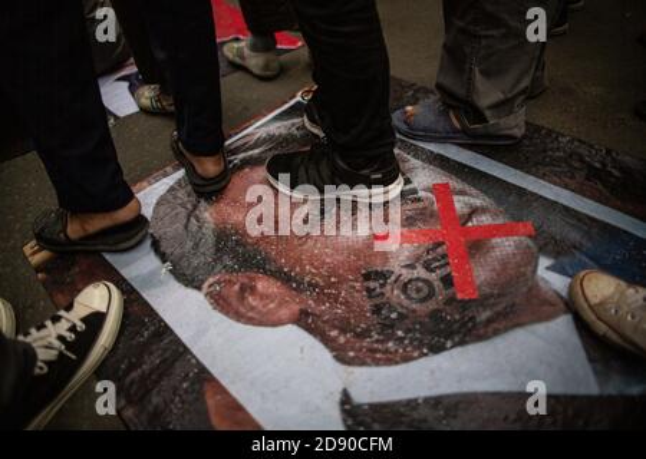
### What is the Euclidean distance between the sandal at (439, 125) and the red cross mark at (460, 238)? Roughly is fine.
roughly 328 mm

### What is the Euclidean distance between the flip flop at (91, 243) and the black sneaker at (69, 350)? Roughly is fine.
roughly 242 mm

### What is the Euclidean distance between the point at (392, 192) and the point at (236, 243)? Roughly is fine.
roughly 336 mm

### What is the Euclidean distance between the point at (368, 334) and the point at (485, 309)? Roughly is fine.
roughly 209 mm

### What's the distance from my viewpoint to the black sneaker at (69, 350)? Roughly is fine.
roughly 816 mm

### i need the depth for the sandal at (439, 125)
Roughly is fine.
roughly 1180 mm

